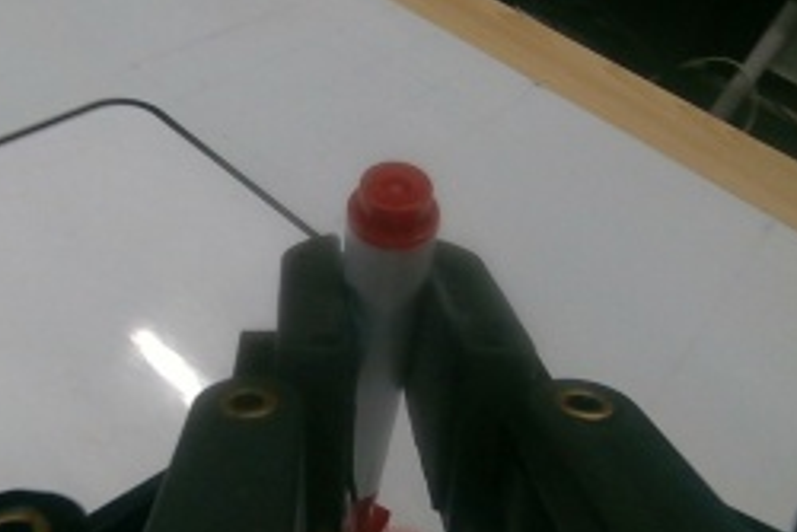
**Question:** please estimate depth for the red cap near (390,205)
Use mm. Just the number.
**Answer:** 85

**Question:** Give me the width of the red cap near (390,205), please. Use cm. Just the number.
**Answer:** 1.1

